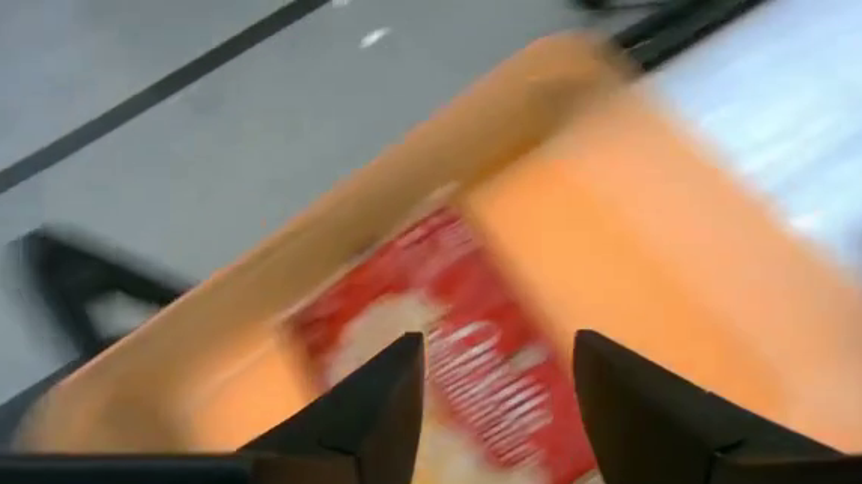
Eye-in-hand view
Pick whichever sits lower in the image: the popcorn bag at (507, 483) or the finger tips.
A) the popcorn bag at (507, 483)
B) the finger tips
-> A
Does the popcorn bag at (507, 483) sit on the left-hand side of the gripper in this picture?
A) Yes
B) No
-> B
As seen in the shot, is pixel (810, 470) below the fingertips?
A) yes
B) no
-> A
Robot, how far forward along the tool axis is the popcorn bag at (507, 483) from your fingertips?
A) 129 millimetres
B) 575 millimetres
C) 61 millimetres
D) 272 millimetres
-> C
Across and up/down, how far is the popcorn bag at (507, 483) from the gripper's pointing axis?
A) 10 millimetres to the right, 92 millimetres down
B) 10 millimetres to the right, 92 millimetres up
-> A
